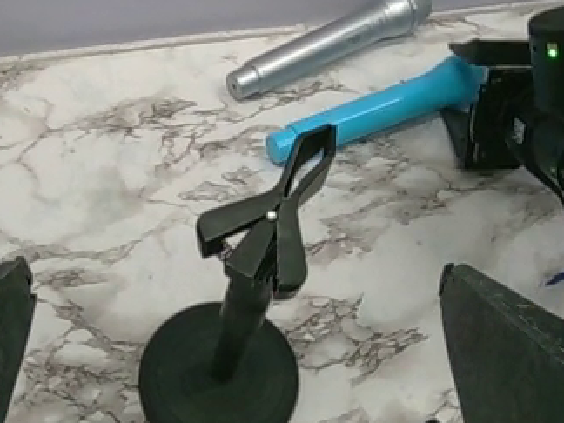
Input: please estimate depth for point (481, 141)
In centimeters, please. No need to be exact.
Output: Its depth is about 56 cm.
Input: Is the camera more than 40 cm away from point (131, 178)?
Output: yes
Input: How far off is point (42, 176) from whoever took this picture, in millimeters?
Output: 536 mm.
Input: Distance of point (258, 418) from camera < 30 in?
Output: yes
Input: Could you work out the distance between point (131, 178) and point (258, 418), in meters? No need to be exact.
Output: ~0.22 m
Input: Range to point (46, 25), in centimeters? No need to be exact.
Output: Roughly 59 cm from the viewpoint.
